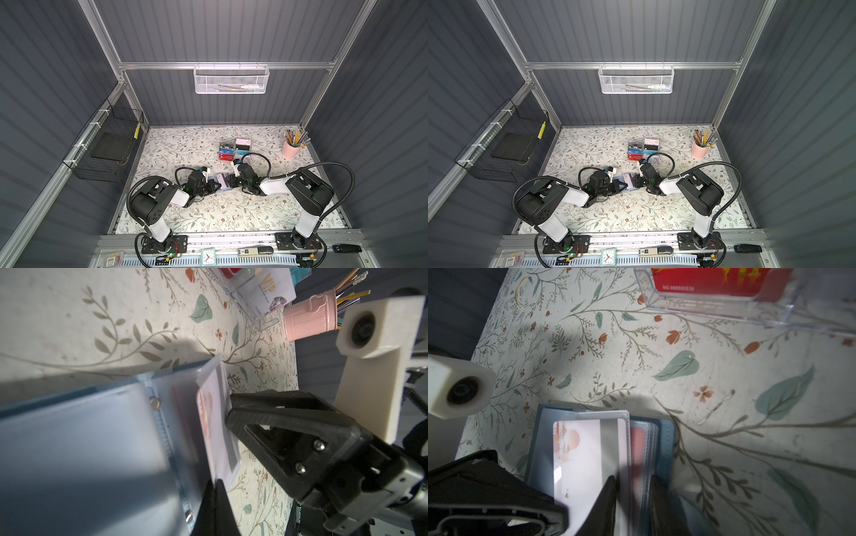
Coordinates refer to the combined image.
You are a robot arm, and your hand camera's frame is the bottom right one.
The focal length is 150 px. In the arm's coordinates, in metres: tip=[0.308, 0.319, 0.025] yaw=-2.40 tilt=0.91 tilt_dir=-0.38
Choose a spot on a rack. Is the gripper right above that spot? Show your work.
Rack: pixel (717, 305)
Spot straight below the gripper: (633, 484)
Error right in the picture ≈ 0.065 m
Error up in the picture ≈ 0.111 m
Picture right, in the arm's axes = (cos(yaw), sin(yaw)) = (cos(-2.40), sin(-2.40)) = (-0.737, -0.675)
Picture up, in the arm's axes = (-sin(yaw), cos(yaw)) = (0.675, -0.737)
Move = error right × picture right + error up × picture up = 0.065 × (-0.737, -0.675) + 0.111 × (0.675, -0.737) = (0.027, -0.126) m
Goal = tip + move = (0.308, 0.319) + (0.027, -0.126) = (0.335, 0.193) m
Distance to move = √(0.027² + (-0.126)²) = 0.129 m
Lined up (within 0.02 m)? 0.129 ≥ 0.02, so no
